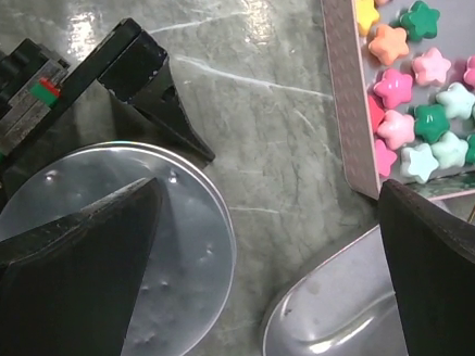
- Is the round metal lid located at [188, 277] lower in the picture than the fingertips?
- yes
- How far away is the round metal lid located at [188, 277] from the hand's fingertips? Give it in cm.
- around 4.8 centimeters
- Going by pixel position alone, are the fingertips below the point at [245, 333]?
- no
